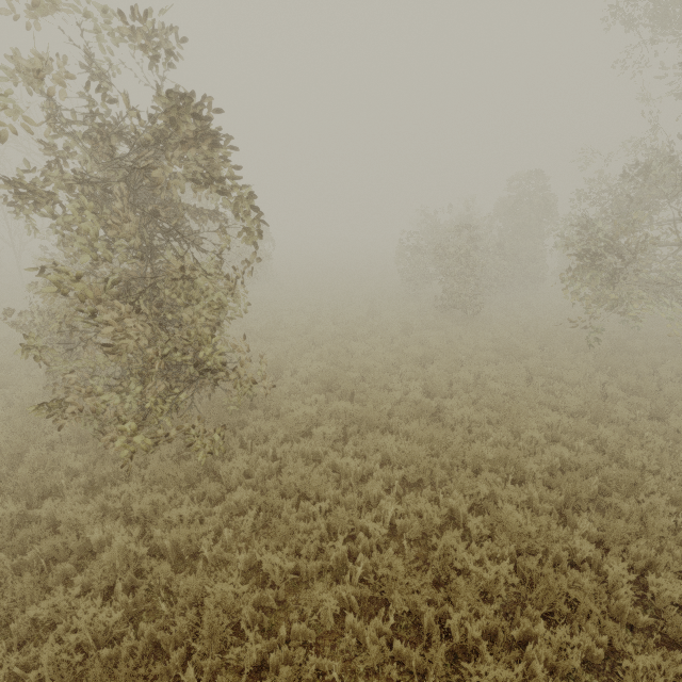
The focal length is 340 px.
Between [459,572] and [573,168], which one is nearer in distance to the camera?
[459,572]

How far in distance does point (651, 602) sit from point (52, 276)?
9.12 metres

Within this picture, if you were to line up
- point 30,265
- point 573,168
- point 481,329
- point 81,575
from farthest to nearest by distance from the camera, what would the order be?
point 573,168
point 30,265
point 481,329
point 81,575

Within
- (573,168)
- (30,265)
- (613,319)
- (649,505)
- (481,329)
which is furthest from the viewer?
(573,168)

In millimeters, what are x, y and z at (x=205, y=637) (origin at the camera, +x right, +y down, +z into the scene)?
(-1609, 3515, 4039)

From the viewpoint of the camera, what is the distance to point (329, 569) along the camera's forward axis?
17.0 ft

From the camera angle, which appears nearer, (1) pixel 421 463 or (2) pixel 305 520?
(2) pixel 305 520

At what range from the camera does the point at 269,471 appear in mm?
7008

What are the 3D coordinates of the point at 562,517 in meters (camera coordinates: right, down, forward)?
(3.98, 3.18, 6.14)

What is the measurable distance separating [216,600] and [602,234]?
12343 mm

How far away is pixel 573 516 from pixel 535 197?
19034 mm

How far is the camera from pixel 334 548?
18.1 ft

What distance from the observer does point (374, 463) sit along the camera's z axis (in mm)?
7223

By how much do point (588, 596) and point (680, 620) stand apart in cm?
94

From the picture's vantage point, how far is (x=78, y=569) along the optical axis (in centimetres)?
512

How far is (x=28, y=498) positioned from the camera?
20.4ft

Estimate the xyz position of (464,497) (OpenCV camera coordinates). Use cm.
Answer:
(234, 297, 650)

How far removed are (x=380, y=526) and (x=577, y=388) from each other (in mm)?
7608

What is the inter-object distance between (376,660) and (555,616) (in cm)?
236

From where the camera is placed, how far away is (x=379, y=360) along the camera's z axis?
11.8m

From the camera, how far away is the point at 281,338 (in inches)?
550

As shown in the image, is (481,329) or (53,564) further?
(481,329)
